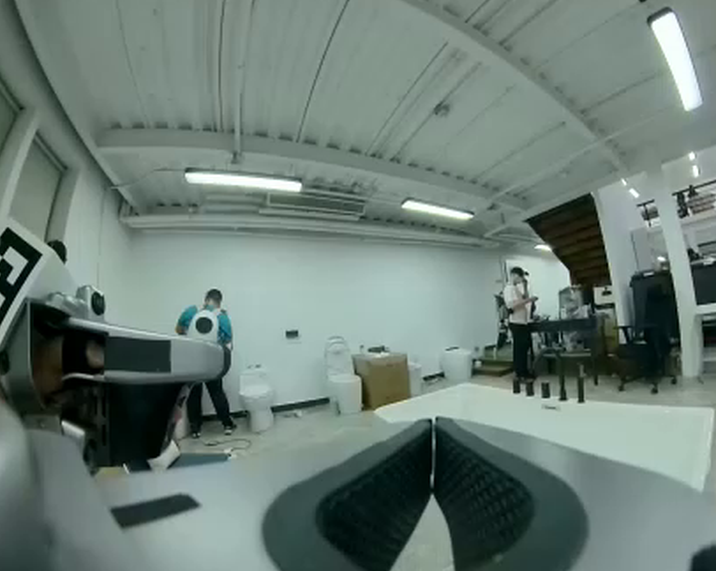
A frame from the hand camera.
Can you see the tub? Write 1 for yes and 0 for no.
1
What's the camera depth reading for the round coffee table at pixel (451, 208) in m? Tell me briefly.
There isn't a round coffee table in this view.
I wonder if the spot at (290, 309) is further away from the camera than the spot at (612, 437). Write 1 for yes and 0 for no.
1
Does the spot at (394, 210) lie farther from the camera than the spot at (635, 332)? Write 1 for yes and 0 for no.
1
